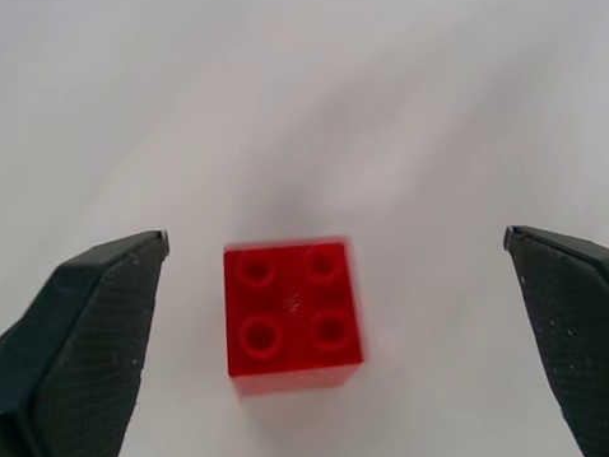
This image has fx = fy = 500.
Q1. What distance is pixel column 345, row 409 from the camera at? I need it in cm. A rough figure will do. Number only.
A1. 14

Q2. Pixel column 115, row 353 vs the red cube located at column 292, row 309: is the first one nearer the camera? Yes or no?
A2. Yes

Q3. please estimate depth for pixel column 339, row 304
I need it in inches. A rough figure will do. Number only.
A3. 5

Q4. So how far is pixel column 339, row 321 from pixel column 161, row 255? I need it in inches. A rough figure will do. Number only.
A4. 2

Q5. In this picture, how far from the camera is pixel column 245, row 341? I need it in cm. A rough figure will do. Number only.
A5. 12

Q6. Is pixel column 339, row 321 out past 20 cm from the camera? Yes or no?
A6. No

